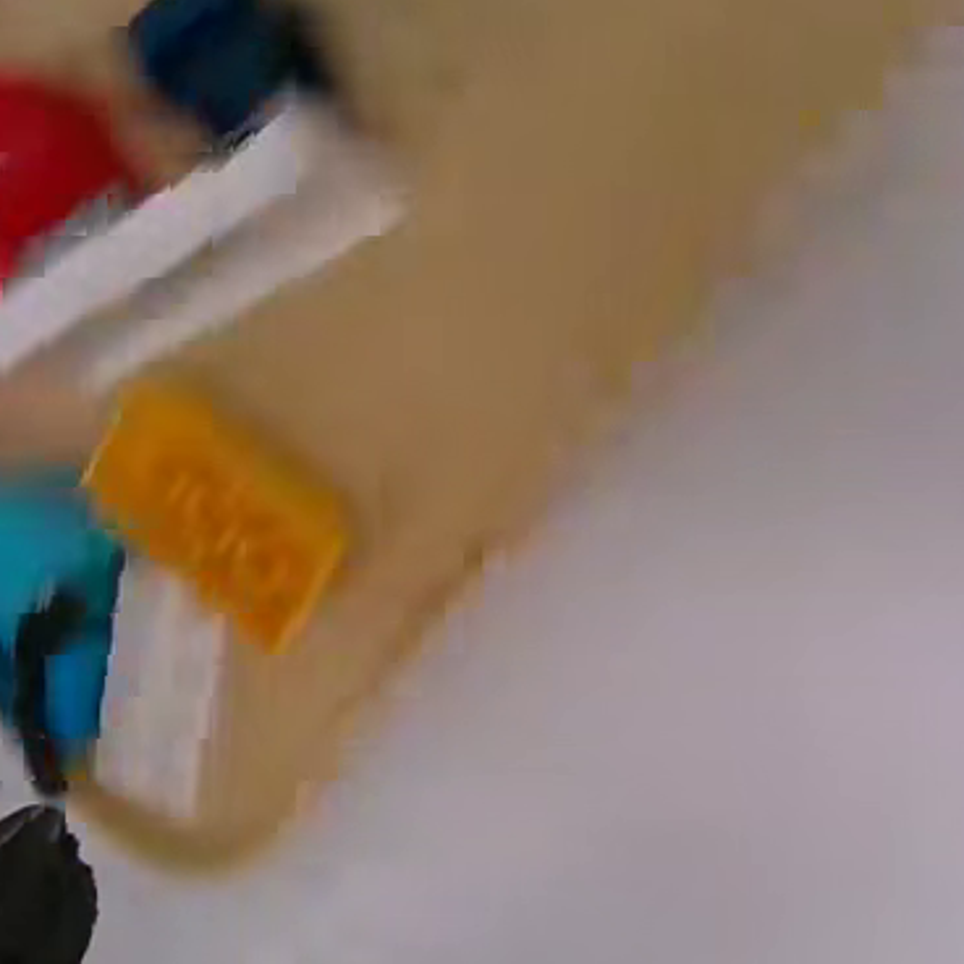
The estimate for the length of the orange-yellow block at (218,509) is 2.7 inches.
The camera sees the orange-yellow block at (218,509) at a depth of 9.7 inches.
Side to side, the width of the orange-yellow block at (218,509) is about 1.6 inches.
